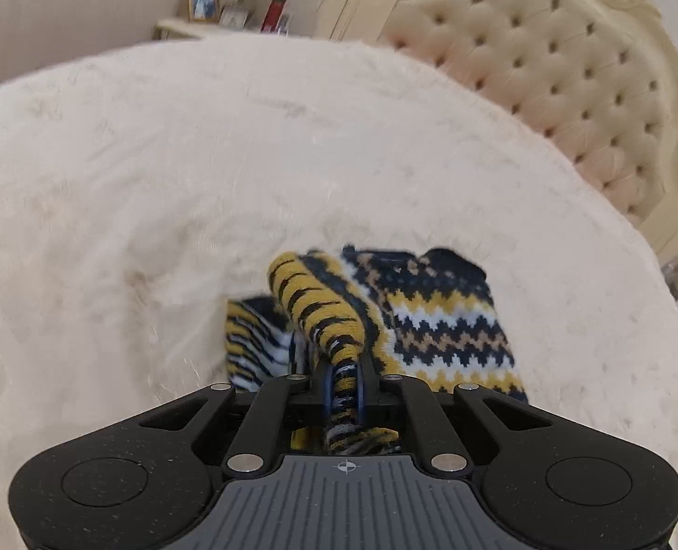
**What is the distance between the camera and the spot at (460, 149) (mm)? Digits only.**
622

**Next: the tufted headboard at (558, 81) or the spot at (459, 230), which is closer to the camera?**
spot at (459, 230)

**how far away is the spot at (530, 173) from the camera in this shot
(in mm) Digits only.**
741

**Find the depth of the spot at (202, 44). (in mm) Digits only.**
466

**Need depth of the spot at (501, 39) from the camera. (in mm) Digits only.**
862

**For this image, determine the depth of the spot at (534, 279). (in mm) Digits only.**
393

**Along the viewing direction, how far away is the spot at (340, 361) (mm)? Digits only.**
121

